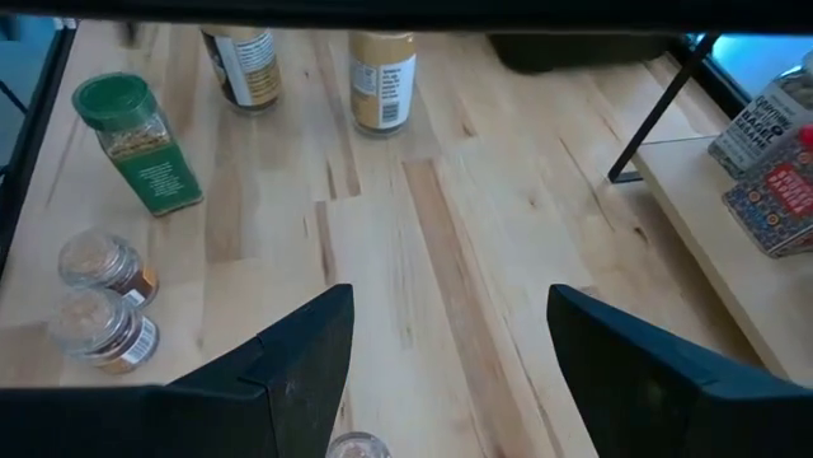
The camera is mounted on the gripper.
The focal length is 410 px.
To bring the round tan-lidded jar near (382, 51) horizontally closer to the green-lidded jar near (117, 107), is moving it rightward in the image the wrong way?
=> Yes.
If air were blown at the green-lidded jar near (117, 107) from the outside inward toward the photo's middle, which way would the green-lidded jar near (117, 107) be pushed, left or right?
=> Right.
